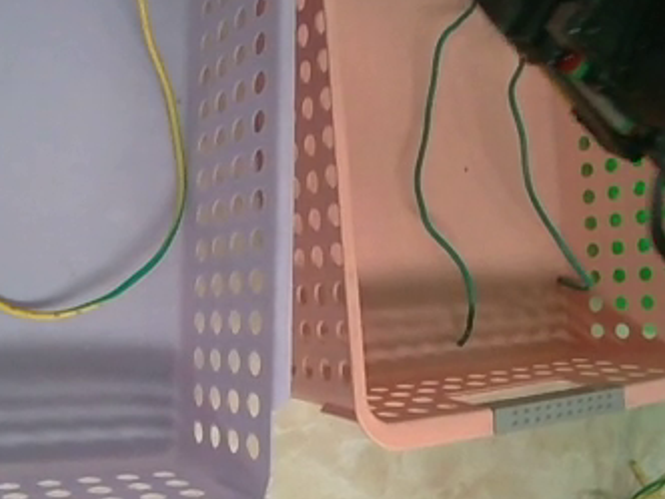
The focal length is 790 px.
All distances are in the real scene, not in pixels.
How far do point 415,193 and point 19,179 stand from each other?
0.20 metres

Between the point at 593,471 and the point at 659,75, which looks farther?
the point at 593,471

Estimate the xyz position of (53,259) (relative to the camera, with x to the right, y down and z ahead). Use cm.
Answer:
(-11.2, 0.4, 31.1)

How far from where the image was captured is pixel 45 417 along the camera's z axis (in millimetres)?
304

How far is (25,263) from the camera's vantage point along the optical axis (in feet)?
1.00

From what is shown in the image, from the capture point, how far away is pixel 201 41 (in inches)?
13.23

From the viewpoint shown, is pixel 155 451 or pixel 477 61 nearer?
pixel 155 451

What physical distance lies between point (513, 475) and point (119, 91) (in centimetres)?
28.6

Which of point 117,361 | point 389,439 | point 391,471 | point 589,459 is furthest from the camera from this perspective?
point 589,459

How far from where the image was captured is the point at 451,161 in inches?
16.64

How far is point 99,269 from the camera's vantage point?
320 millimetres

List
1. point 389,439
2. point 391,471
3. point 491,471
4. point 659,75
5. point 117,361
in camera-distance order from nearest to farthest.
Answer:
point 659,75 → point 389,439 → point 117,361 → point 391,471 → point 491,471

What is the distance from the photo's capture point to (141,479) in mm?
297

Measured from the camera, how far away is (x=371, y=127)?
39.7 centimetres

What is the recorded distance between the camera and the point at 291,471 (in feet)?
1.18

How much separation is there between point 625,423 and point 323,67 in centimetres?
31.1

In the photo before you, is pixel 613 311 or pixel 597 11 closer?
pixel 597 11

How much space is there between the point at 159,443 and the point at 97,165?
0.12 metres

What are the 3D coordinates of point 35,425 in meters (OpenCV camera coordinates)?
(-0.117, 0.070, 0.301)

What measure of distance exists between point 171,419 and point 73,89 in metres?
0.14

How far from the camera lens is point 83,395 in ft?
1.02

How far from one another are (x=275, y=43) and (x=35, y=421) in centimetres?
17.2

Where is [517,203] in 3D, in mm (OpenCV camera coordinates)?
(102, -25, 445)
